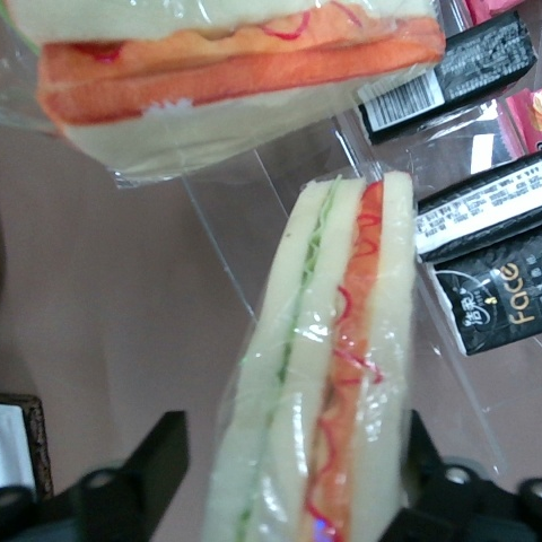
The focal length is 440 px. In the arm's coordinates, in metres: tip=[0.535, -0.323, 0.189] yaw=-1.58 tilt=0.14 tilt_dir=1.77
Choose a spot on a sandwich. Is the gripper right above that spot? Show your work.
Sandwich: pixel (318, 418)
Going straight down, the gripper lands at: (294, 421)
Gap right in the image ~ 0.014 m
Gap up in the image ~ 0.017 m
Image right, in the arm's axes = (cos(yaw), sin(yaw)) = (cos(-1.58), sin(-1.58)) = (-0.009, -1.000)
Image up, in the arm's axes = (-sin(yaw), cos(yaw)) = (1.000, -0.009)
Move = gap right * image right + gap up * image up = 0.014 * (-0.009, -1.000) + 0.017 * (1.000, -0.009) = (0.017, -0.014) m
Goal = tip + move = (0.535, -0.323) + (0.017, -0.014) = (0.552, -0.337) m
Distance to move = sqrt(0.017**2 + (-0.014)**2) = 0.022 m
Lined up (within 0.02 m)? 0.022 >= 0.02, so no
